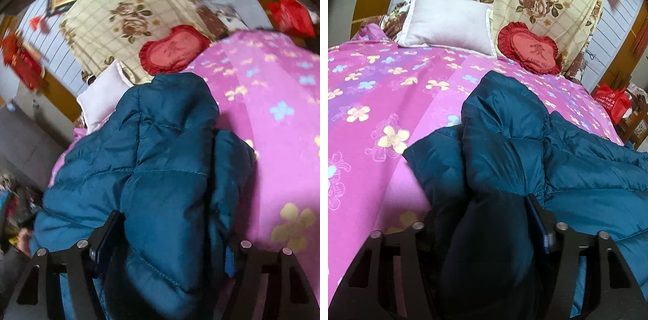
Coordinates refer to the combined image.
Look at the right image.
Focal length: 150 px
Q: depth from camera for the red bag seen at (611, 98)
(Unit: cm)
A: approximately 89 cm
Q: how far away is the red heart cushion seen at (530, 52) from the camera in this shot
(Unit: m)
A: approximately 0.69 m
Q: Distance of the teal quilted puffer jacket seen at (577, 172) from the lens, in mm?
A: approximately 132 mm
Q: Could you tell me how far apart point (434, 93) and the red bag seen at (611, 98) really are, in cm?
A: approximately 138 cm
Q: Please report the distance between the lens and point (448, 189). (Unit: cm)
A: approximately 11 cm
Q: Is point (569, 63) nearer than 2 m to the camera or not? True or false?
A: true
